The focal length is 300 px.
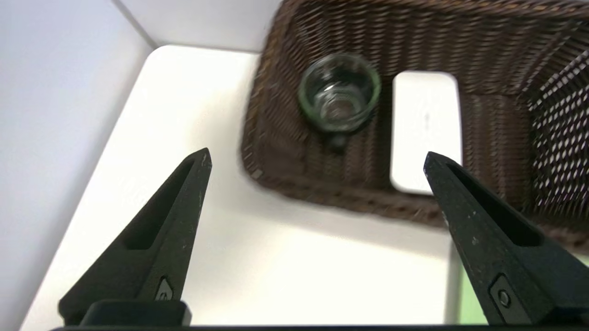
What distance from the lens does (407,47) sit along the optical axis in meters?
0.299

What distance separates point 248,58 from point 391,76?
0.188 meters

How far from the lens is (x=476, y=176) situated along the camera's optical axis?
11.70 inches

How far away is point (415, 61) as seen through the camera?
0.311m

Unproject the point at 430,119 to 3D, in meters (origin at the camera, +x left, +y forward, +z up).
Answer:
(-0.130, 0.282, 0.046)

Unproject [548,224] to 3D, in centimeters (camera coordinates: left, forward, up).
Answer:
(-20.5, 23.6, -4.6)

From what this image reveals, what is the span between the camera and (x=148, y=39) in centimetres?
42.5

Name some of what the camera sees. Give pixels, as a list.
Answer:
- glass cup (340, 92)

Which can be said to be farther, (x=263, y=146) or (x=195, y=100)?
(x=195, y=100)

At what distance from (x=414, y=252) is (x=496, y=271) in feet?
0.748

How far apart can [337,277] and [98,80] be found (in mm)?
363

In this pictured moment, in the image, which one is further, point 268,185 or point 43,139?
point 43,139

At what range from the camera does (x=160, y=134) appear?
1.231 feet

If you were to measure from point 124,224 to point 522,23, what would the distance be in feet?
1.451

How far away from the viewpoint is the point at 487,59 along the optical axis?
0.287 m

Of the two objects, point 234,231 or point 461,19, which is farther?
point 234,231

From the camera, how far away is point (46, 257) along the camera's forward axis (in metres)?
0.345

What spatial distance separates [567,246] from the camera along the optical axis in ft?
0.630
